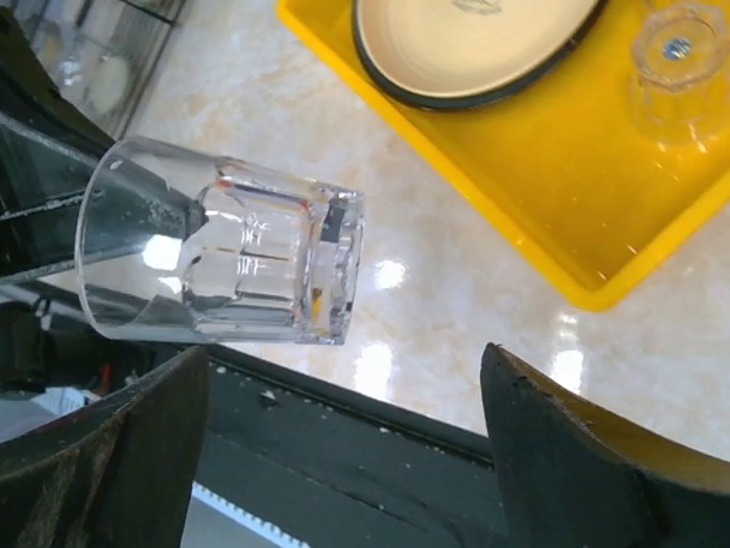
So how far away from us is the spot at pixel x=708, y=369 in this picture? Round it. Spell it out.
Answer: thirty-three centimetres
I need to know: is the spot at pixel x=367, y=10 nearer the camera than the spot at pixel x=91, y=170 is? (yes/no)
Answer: no
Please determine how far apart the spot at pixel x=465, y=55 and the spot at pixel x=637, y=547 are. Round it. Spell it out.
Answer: forty-one centimetres
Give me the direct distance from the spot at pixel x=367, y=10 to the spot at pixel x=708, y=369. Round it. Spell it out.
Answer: thirty-six centimetres
